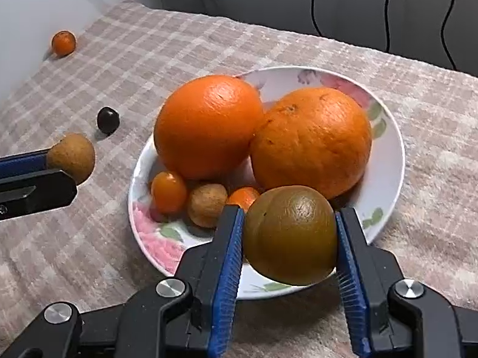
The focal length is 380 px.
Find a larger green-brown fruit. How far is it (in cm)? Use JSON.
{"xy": [292, 235], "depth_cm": 10.3}
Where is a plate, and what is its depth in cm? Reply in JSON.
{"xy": [395, 159], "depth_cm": 21.1}
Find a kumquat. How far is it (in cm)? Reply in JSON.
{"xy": [62, 43], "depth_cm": 47.1}
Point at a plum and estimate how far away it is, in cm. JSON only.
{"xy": [108, 120], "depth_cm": 32.7}
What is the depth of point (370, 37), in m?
0.490
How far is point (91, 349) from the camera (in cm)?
6.2
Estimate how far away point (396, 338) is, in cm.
6.7
